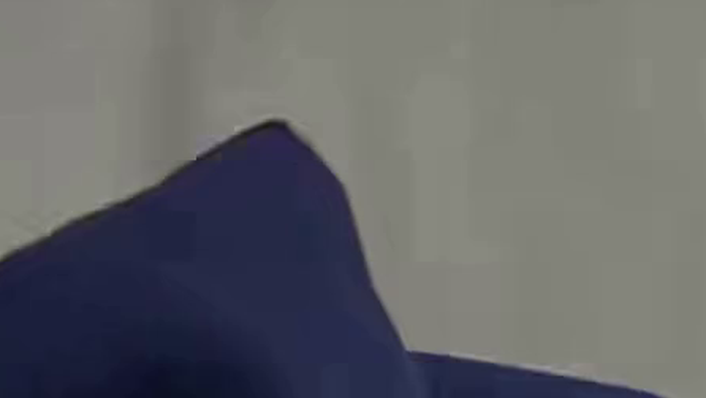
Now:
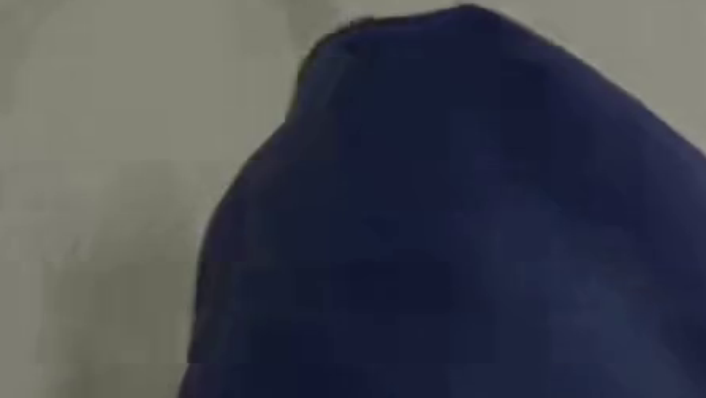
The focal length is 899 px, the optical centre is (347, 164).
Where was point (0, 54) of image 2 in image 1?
[672, 375]
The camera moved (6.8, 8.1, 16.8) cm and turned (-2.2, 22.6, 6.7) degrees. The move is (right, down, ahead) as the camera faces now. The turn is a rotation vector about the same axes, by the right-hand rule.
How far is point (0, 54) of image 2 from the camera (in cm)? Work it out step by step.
Same point in image 1: (672, 375)
Lens distortion: too large to triangulate
Depth by eye ≈ 17.4 cm
